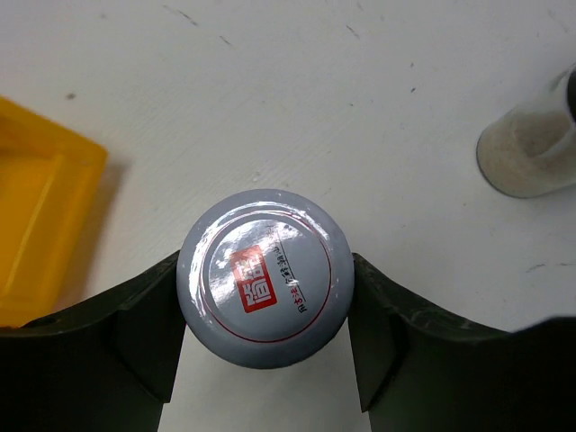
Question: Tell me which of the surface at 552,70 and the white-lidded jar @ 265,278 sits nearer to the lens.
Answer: the white-lidded jar @ 265,278

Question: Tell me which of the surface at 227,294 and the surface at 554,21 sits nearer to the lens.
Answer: the surface at 227,294

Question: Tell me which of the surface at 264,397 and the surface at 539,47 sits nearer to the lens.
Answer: the surface at 264,397

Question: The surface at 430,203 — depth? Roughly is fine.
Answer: 26 cm

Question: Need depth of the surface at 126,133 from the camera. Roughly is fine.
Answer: 27 cm

